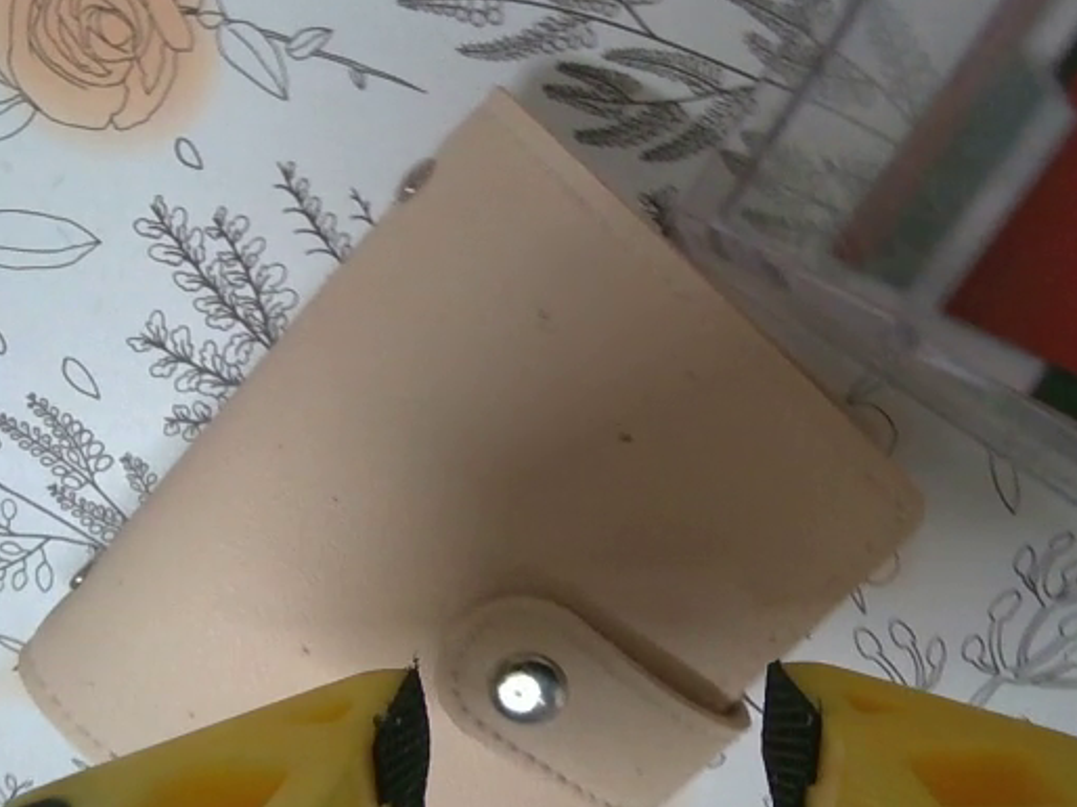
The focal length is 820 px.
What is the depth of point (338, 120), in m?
0.11
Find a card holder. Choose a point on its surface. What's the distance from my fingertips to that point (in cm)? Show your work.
Where the fingertips would meet: pixel (597, 703), depth ≈ 9.3 cm
Card holder: pixel (638, 434), depth ≈ 9.9 cm
Forward = object depth − fingertip depth = 9.9 − 9.3 = 0.6 cm
Right of the fingertips ≈ 0.5 cm
Down from the fingertips ≈ -3.0 cm
Distance = √(forward² + right² + down²) = √(0.6² + 0.5² + (-3.0)²) = 3.1 cm
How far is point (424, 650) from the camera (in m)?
0.11
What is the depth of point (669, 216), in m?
0.11
